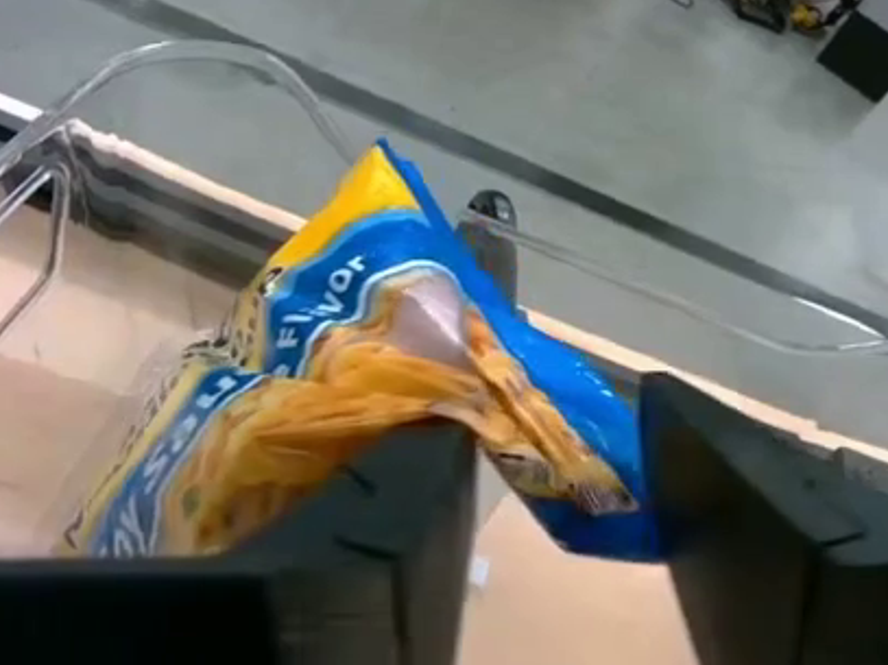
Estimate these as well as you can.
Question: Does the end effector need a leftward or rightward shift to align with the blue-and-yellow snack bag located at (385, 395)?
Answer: left

